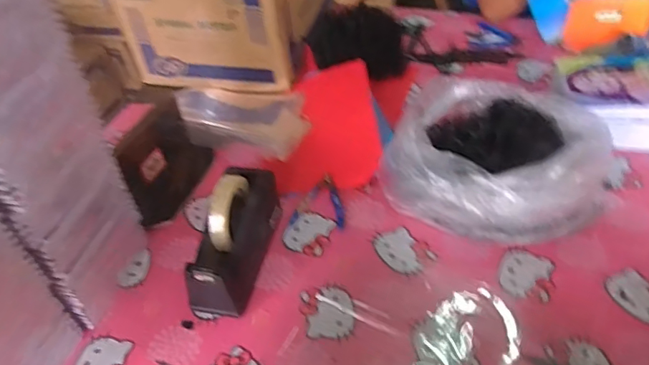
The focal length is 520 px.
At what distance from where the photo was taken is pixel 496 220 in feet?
2.27

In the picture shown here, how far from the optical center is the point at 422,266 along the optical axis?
2.439ft

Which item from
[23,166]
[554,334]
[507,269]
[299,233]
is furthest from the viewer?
[299,233]

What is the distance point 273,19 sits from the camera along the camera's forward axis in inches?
37.53

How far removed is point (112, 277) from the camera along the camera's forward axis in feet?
2.36

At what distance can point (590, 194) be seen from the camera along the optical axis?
2.400ft

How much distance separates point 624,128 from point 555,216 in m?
0.27

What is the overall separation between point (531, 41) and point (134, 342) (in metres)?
1.00

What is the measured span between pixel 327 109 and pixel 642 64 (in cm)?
55.9

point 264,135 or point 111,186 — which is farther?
point 264,135

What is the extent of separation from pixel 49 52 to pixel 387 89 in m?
0.65

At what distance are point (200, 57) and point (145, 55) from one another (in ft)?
0.43

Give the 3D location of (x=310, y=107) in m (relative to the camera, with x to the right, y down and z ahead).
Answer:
(-0.027, -0.144, 0.990)

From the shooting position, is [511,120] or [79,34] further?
[79,34]

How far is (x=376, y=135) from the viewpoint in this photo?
0.92 m

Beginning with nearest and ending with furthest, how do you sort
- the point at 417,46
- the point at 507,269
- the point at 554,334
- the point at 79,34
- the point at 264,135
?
the point at 554,334 → the point at 507,269 → the point at 264,135 → the point at 417,46 → the point at 79,34

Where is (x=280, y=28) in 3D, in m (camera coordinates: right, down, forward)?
(-0.084, -0.293, 0.986)

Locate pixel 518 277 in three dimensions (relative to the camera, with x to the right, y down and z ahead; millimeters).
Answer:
(270, 132, 711)

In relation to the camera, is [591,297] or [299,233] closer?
[591,297]

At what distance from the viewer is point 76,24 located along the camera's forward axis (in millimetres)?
2273

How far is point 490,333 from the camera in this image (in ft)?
2.17

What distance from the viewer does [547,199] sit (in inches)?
26.63

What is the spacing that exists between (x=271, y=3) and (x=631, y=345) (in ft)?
2.52
